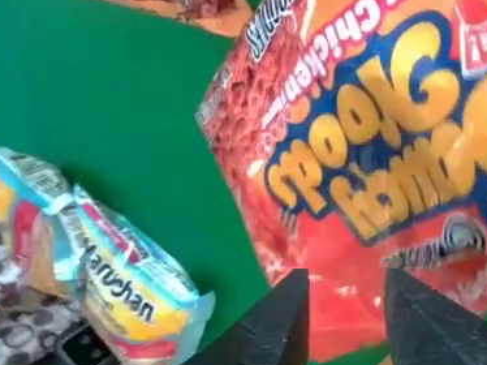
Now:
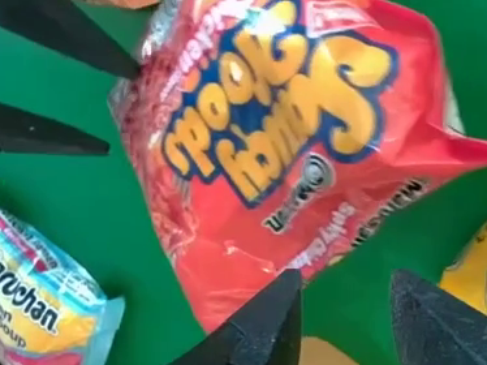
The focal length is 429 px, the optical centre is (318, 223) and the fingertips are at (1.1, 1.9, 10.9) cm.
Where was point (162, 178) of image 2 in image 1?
[265, 209]
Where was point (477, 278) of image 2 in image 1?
out of view
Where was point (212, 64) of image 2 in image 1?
[326, 94]
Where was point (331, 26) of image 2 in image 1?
out of view
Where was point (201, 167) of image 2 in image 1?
[310, 202]
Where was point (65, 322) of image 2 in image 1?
[161, 315]
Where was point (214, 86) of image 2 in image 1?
[328, 118]
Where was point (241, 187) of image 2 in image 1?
[357, 225]
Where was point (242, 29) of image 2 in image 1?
[368, 59]
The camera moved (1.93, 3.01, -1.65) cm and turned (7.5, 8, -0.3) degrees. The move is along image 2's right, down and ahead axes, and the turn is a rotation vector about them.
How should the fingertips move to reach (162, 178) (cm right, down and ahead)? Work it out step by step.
In image 1: (265, 209)
Lens distortion: small
With the camera's turn undone = (265, 209) rotated by (-7.5, -8, 0.3) degrees = (202, 265)
Parallax in y = 265 - 178 = 87 px
Pixels from centre = 265 - 223 = 42 px
Depth = (focal length * move down - pixels from centre * move ahead) / parallax = (429 * 3.01 - 42 * (-1.65)) / 87 = (1291.29 - (-69.3)) / 87 = 1360.59 / 87 = 15.6 cm
Right of the camera = (x - centre x) * depth / focal length = (162 - 318) * 15.6 / 429 = -5.7 cm
Down from the camera = (y - centre y) * depth / focal length = (178 - 223) * 15.6 / 429 = -1.6 cm
Offset = (right, down, depth) - fingertips = (-5.7, -1.6, 15.6) - (1.1, 1.9, 10.9) = (-6.8, -3.5, 4.7) cm
Is that point where the fingertips would close? no
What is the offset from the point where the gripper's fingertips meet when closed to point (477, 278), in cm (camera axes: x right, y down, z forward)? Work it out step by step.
In image 1: out of view, so can't triangulate
Estimated depth ~ 13.5 cm
Right of the camera = (x - centre x) * depth / focal length = (477 - 318) * 13.5 / 429 = 5.0 cm
Down from the camera = (y - centre y) * depth / focal length = (278 - 223) * 13.5 / 429 = 1.7 cm
Offset = (right, down, depth) - fingertips = (5.0, 1.7, 13.5) - (1.1, 1.9, 10.9) = (3.9, -0.2, 2.6) cm
Is that point where the fingertips would close? no
